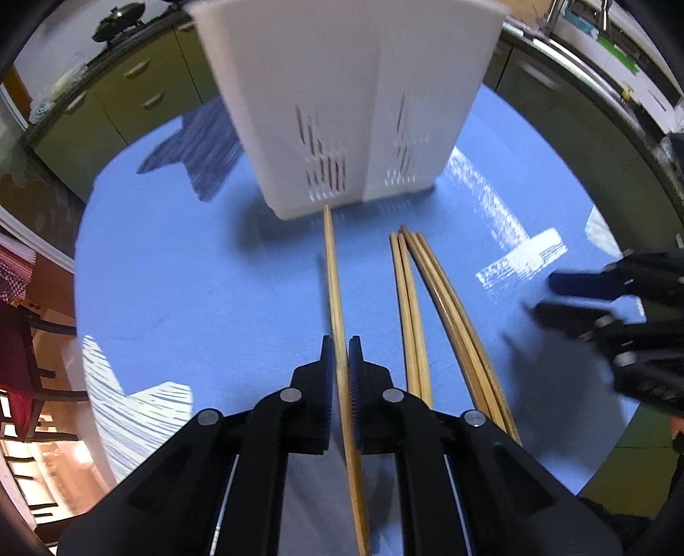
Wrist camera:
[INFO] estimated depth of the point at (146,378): 150 millimeters
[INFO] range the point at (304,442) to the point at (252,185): 198 millimeters
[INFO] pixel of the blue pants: not in the image
